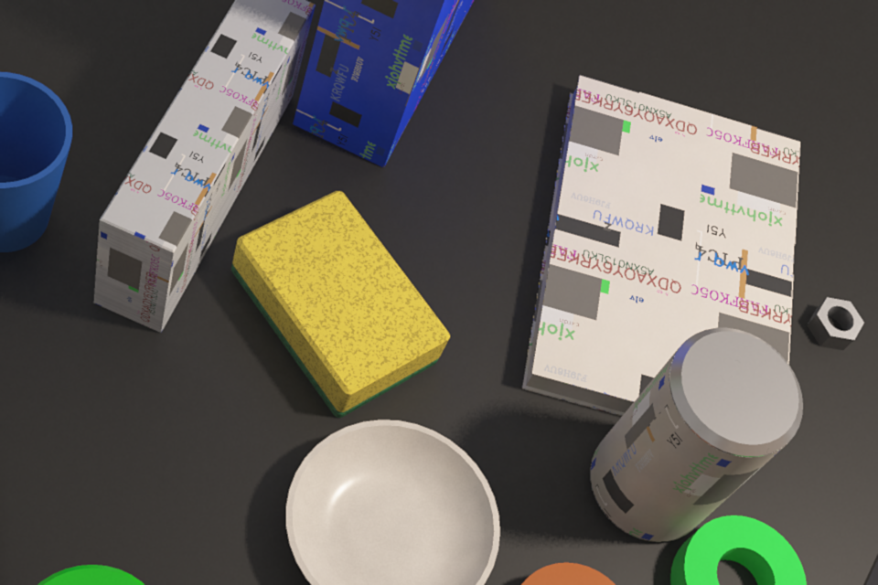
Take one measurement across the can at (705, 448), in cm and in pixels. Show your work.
Physical span ~ 6.3 cm
Opposite edges: (646, 388), (741, 484)
Span in pixels = sqrt((741 - 646)**2 + (484 - 388)**2) = 135 px
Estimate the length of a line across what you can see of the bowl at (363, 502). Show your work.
Physical span ~ 10.4 cm
Opposite edges: (287, 502), (495, 502)
Span in pixels = 495 - 287 = 208 px
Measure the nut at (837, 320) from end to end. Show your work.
Physical span ~ 3.0 cm
Opposite edges: (817, 341), (852, 306)
Span in pixels = sqrt((852 - 817)**2 + (341 - 306)**2) = 49 px
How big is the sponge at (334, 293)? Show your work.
Physical span ~ 10.8 cm
Opposite edges: (280, 217), (399, 384)
Span in pixels = sqrt((399 - 280)**2 + (384 - 217)**2) = 205 px
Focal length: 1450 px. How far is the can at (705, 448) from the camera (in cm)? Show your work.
Distance from the camera = focal length * physical span / span in pixels = 1450 * 6.3 / 135 = 67.7 cm
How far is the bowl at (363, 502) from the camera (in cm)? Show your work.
Distance from the camera = focal length * physical span / span in pixels = 1450 * 10.4 / 208 = 72.5 cm
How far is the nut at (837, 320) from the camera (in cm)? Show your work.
Distance from the camera = focal length * physical span / span in pixels = 1450 * 3.0 / 49 = 88.8 cm
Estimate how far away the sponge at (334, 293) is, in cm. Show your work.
Distance from the camera = focal length * physical span / span in pixels = 1450 * 10.8 / 205 = 76.4 cm
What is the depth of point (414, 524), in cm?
72.4
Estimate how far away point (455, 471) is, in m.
0.730
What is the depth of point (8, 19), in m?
0.820
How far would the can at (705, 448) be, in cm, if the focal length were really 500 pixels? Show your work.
Distance from the camera = focal length * physical span / span in pixels = 500 * 6.3 / 135 = 23.3 cm
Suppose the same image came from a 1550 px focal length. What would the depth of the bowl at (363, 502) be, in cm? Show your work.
Distance from the camera = focal length * physical span / span in pixels = 1550 * 10.4 / 208 = 77.5 cm
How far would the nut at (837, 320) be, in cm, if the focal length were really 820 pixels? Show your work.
Distance from the camera = focal length * physical span / span in pixels = 820 * 3.0 / 49 = 50.2 cm
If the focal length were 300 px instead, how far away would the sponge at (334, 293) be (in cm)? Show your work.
Distance from the camera = focal length * physical span / span in pixels = 300 * 10.8 / 205 = 15.8 cm
